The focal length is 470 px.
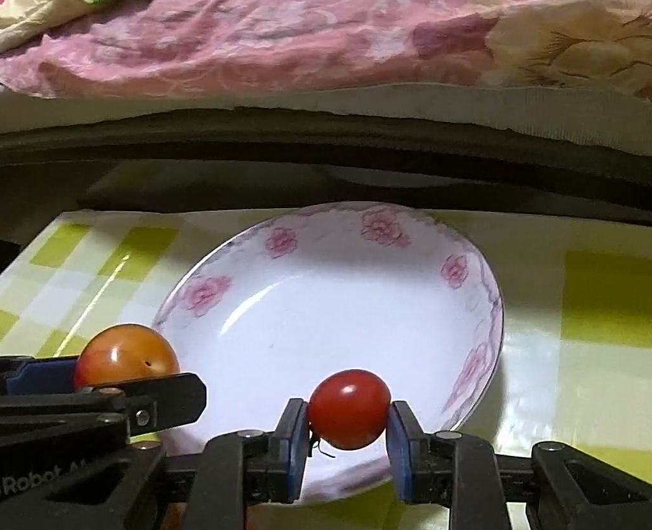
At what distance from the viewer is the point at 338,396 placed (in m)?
0.134

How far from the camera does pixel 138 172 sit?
0.383 metres

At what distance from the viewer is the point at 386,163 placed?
277 mm

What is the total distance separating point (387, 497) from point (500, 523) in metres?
0.137

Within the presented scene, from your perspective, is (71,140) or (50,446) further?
(71,140)

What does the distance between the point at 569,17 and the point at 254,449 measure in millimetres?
207

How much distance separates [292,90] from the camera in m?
0.253

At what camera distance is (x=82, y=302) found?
33.2cm

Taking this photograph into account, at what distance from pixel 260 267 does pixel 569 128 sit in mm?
194

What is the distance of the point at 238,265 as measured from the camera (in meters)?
0.285

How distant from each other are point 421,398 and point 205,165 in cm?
23.2

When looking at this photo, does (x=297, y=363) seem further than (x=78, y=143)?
No

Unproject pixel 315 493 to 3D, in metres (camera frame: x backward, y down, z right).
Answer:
(-0.161, 0.084, -0.004)

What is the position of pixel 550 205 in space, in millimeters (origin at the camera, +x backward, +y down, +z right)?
(-243, -35, 124)

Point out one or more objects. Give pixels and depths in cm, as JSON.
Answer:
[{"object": "small red cherry tomato", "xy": [348, 408], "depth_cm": 13.1}, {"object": "plum", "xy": [127, 355], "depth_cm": 16.1}, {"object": "pink floral quilt", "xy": [341, 18], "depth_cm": 23.4}]

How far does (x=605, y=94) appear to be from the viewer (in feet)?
0.628

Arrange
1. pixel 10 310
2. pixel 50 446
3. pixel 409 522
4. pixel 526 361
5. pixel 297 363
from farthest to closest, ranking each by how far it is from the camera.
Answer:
pixel 10 310 > pixel 297 363 > pixel 526 361 > pixel 409 522 > pixel 50 446

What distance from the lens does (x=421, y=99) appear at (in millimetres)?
246
